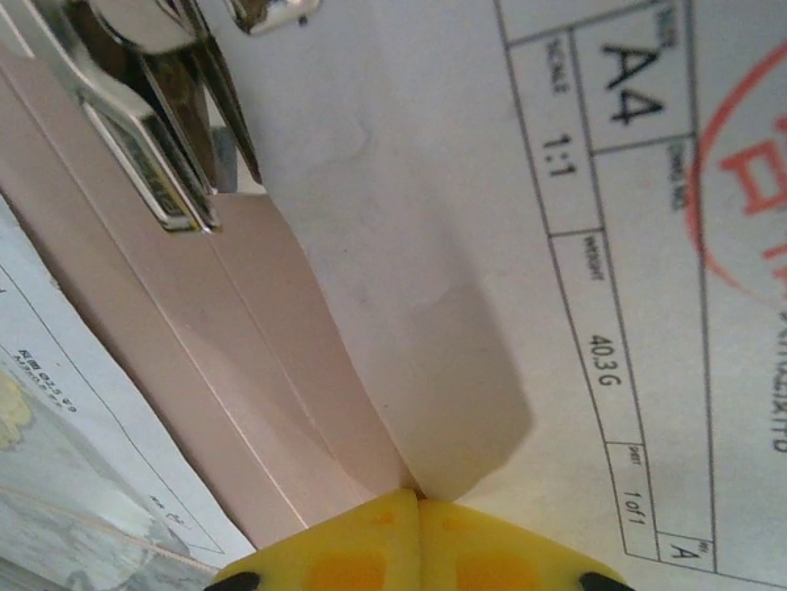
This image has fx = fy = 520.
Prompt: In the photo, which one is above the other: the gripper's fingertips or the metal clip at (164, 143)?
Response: In the photo, the metal clip at (164, 143) is above the gripper's fingertips.

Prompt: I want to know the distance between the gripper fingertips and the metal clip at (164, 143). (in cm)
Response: It's 7.2 cm.

